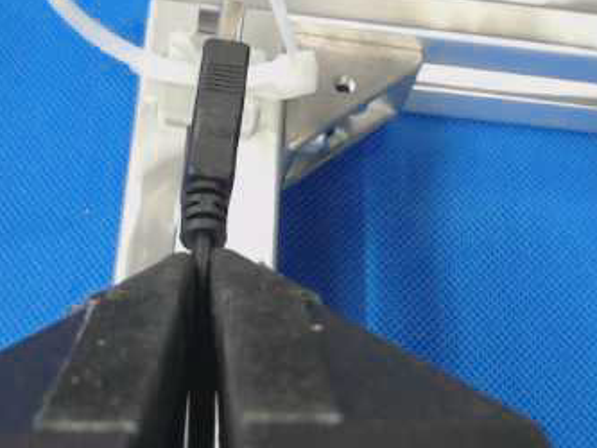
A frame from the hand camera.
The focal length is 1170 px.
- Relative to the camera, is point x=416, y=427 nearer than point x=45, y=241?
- Yes
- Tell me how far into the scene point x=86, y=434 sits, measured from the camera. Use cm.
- The depth is 9.2 cm.
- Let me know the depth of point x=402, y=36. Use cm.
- Approximately 23.8 cm.
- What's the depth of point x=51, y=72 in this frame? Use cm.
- Looks like 25.6 cm.
